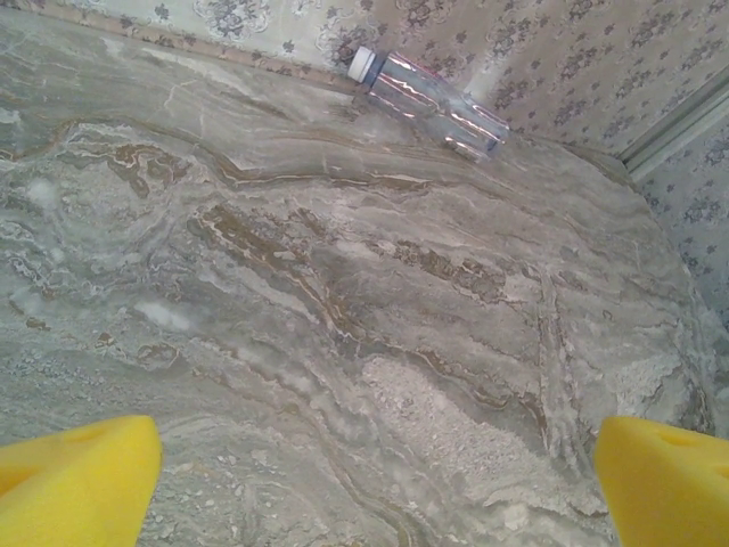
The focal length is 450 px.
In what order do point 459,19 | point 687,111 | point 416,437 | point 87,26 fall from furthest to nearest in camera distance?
point 687,111 > point 459,19 > point 87,26 > point 416,437

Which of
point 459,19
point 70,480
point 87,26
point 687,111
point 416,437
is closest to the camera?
point 70,480

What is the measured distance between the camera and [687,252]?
2.251 ft

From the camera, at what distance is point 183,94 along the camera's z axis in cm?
37.2

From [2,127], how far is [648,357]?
59.8cm

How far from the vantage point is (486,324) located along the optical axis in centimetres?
39.2

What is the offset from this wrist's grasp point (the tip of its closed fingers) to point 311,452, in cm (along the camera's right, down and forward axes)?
(-3.7, 7.4, 17.9)

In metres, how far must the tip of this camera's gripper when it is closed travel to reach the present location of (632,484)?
0.048

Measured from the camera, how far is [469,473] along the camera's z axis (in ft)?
1.025

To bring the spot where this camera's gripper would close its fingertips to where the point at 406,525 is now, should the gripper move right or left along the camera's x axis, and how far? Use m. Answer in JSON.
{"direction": "right", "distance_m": 0.021}

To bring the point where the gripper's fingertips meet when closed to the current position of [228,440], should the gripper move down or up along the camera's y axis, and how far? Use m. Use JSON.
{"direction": "down", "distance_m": 0.060}

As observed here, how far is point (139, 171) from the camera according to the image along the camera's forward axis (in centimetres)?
31.7

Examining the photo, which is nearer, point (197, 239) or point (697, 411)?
point (197, 239)

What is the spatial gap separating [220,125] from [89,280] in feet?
0.566

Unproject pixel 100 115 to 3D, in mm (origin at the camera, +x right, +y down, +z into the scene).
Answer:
(-198, -117, 326)

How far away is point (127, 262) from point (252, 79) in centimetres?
22.8

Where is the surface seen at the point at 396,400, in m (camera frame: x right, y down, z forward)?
(0.019, 0.089, 0.316)

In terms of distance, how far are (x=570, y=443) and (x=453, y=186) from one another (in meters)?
0.267

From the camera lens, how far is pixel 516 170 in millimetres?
546

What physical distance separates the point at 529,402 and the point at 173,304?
284 mm

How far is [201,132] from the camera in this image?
1.179ft

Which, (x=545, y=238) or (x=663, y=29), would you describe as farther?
(x=663, y=29)

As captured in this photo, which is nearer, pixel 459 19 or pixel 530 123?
pixel 459 19

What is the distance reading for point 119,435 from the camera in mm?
80

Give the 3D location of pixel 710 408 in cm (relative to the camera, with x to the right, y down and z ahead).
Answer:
(36.6, 14.5, 47.5)

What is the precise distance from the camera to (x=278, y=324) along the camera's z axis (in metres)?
0.305
